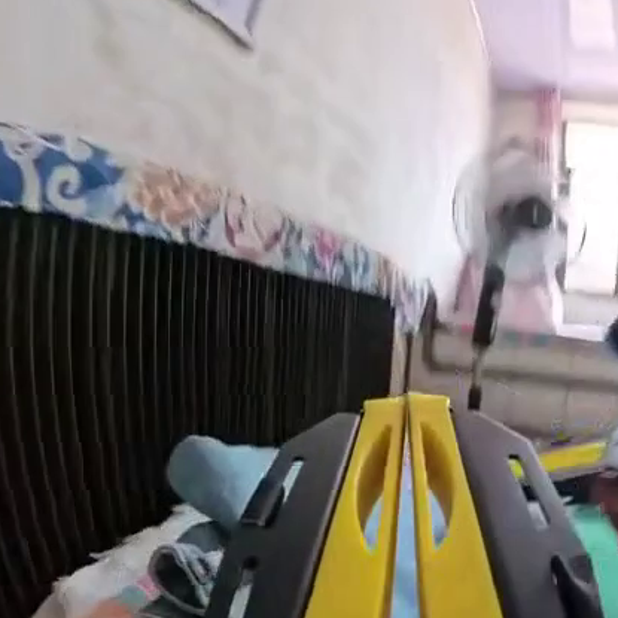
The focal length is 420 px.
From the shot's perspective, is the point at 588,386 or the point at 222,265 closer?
the point at 222,265

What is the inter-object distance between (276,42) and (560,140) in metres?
3.096

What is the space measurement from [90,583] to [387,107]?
1.866 m

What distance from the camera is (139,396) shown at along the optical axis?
2.111ft

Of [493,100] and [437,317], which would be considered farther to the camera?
[493,100]

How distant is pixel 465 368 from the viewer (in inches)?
72.40

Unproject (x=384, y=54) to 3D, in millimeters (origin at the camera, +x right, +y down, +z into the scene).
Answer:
(262, -1117, 1675)

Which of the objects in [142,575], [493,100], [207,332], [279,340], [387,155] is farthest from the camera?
[493,100]

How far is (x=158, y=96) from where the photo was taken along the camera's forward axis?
2.783ft

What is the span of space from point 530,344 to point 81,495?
174.7cm

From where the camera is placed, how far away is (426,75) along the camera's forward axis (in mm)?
2074

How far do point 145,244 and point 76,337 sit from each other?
0.183m

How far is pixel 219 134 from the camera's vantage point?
3.301 feet

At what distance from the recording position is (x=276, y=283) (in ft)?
3.146

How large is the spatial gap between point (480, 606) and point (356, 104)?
5.540 feet

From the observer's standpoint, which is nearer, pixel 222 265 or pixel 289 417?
pixel 222 265

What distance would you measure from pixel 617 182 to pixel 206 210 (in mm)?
3728

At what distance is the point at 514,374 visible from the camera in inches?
67.16

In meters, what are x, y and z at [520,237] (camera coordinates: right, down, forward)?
(0.726, -0.281, 1.362)

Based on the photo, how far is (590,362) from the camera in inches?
60.72

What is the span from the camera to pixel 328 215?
141.1cm

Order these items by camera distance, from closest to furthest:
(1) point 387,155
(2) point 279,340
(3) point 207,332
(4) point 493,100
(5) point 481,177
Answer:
1. (3) point 207,332
2. (2) point 279,340
3. (5) point 481,177
4. (1) point 387,155
5. (4) point 493,100

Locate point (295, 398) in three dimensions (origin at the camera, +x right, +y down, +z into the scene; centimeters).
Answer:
(-3.6, 21.4, 101.6)
